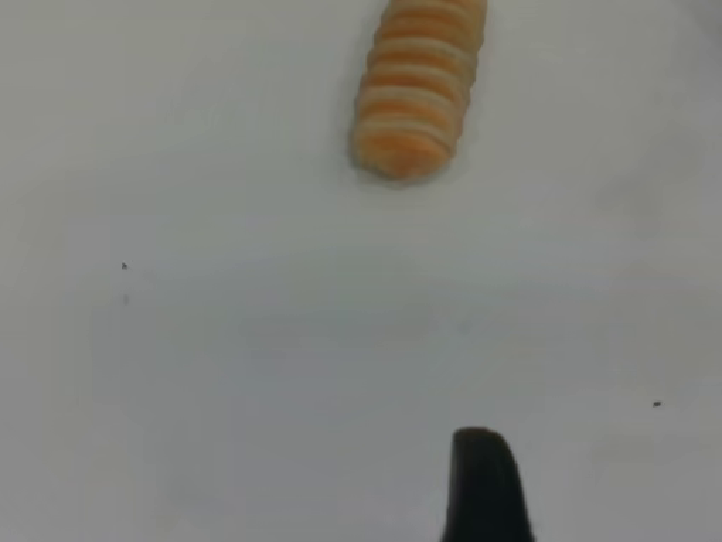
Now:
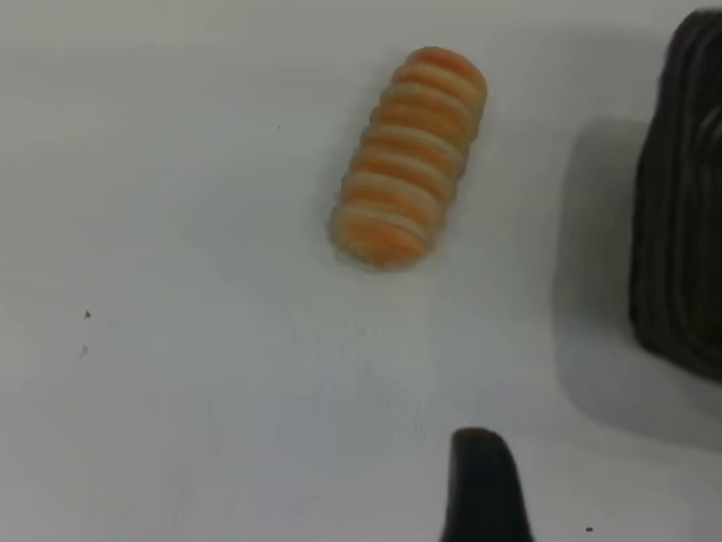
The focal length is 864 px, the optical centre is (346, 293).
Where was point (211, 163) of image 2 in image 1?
[225, 108]
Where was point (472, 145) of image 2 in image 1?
[480, 54]
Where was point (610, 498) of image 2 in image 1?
[674, 371]
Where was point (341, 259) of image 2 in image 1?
[366, 180]
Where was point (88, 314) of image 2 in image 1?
[124, 266]
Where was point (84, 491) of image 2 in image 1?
[142, 429]
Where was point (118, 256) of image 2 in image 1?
[146, 206]
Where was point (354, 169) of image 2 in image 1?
[365, 88]
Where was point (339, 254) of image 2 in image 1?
[362, 175]
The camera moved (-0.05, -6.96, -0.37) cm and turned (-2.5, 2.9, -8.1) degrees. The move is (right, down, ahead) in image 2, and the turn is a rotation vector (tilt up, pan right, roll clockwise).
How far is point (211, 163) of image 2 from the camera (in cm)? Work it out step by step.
In image 1: (225, 108)
Lens distortion: small
With the camera's turn undone = (225, 108) rotated by (2.5, -2.9, 8.1) degrees = (209, 48)
Disparity in y = 48 - 163 = -115 px
Pixels from centre = 48 - 293 = -245 px
Depth = (focal length × move down - pixels from centre × move ahead) / disparity = (864 × (-6.96) - (-245) × (-0.37)) / (-115) = (-6013.44 - 90.65) / (-115) = -6104.09 / (-115) = 53.1 cm
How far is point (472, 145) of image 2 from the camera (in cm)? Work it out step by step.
In image 1: (480, 54)
Lens distortion: small
With the camera's turn undone = (480, 54) rotated by (2.5, -2.9, 8.1) degrees = (472, 33)
Disparity in y = 33 - 145 = -112 px
Pixels from centre = 33 - 293 = -260 px
Depth = (focal length × move down - pixels from centre × move ahead) / disparity = (864 × (-6.96) - (-260) × (-0.37)) / (-112) = (-6013.44 - 96.2) / (-112) = -6109.64 / (-112) = 54.6 cm
